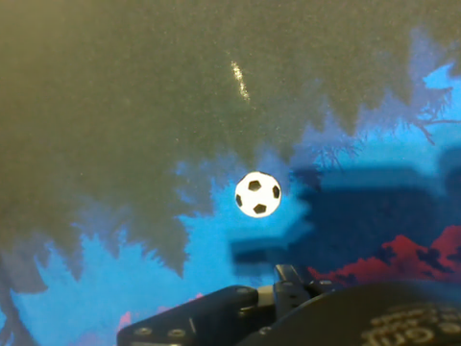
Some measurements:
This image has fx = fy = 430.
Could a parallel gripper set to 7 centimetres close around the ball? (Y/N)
Y.

